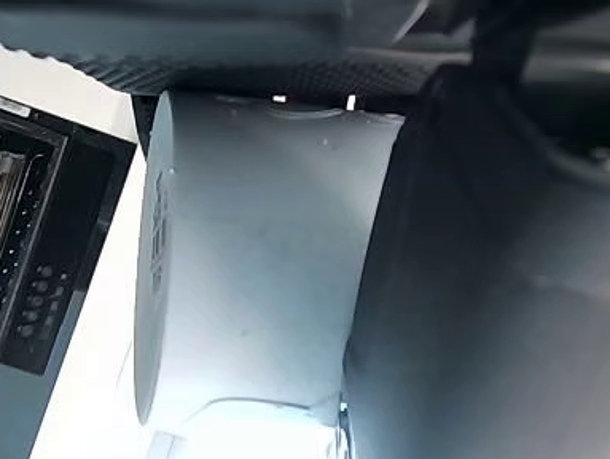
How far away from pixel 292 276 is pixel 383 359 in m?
0.021

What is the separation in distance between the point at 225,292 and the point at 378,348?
0.085ft

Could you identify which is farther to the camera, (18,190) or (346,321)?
(18,190)

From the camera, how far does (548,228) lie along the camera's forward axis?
0.141ft

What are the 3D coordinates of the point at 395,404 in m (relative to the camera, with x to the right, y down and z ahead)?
(0.012, 0.023, 0.063)

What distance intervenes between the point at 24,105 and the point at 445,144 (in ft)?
2.716

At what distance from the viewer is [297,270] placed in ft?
0.260

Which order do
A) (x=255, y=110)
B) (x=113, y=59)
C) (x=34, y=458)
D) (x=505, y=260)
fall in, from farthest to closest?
1. (x=34, y=458)
2. (x=255, y=110)
3. (x=113, y=59)
4. (x=505, y=260)

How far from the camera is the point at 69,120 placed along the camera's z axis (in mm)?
725

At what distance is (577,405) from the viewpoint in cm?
5.0

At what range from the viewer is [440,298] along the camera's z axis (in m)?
0.054

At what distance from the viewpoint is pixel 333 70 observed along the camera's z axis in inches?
3.42

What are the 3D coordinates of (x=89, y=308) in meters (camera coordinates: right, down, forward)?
(-0.334, 0.123, 0.715)

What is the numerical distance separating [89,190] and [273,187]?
73.8 cm

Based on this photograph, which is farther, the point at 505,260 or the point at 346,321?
the point at 346,321

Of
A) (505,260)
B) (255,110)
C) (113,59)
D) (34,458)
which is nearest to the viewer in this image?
(505,260)

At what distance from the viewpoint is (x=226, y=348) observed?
7.7cm

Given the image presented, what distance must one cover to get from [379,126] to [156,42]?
0.175 feet

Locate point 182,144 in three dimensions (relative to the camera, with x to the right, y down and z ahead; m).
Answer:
(-0.022, -0.015, 0.083)

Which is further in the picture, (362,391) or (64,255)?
(64,255)

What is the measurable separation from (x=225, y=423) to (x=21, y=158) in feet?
2.638

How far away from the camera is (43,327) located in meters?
0.741

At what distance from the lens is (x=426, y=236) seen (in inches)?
2.15
